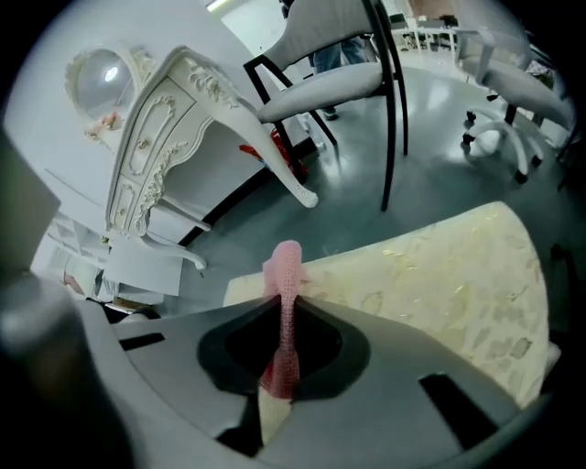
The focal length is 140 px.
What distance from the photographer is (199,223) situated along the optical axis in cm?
108.7

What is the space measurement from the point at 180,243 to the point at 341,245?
1676 mm

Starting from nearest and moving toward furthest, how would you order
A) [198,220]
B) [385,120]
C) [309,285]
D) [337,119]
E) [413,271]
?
[413,271] < [309,285] < [385,120] < [337,119] < [198,220]

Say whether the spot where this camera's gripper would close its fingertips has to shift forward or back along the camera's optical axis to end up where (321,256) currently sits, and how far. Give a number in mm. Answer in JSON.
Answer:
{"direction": "forward", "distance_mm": 449}

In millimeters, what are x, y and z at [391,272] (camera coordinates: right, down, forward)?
(69, 30, 80)

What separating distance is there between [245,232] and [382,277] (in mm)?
883

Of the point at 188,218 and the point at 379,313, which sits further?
the point at 188,218

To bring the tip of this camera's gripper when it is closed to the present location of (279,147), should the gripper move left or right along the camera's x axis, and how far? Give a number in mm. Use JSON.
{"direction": "left", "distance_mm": 49}

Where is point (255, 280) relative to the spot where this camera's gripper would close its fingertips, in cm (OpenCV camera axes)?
(-3.3, 0.5, 3.8)

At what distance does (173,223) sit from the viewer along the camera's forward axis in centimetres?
110.7

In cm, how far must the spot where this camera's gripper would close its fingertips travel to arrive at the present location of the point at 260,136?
43.8

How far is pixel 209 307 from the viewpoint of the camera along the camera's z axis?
0.808m

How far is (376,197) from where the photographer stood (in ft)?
1.718

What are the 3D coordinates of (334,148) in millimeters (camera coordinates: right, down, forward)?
(274, -501, 770)

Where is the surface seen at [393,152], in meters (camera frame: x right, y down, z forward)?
(0.290, -0.217, 0.307)

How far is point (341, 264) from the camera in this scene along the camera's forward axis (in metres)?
0.104

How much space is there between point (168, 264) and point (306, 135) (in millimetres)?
1727

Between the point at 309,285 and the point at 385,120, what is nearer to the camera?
the point at 309,285

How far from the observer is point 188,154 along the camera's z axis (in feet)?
1.133

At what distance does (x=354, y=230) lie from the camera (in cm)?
52.5

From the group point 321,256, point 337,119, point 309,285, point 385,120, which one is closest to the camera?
point 309,285

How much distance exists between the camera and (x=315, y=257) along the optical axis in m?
0.570

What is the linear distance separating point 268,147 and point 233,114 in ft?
0.484

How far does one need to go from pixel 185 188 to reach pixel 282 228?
2.692 ft

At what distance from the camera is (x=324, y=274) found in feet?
0.348

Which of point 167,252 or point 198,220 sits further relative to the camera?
point 198,220

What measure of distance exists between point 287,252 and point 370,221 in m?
0.511
